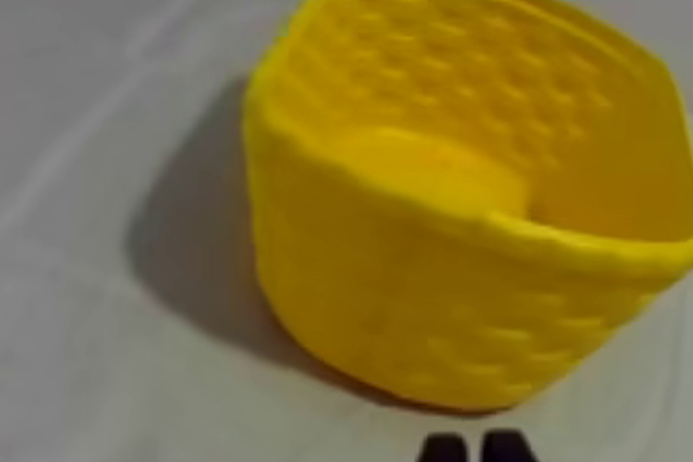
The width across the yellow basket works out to 17.3 cm.
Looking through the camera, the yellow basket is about 47.9 cm away.
